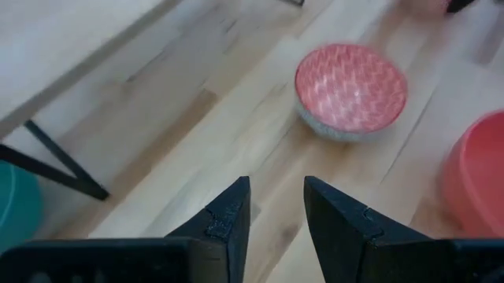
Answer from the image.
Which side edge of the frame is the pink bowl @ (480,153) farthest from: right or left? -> Left
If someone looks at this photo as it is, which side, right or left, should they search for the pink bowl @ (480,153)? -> Right
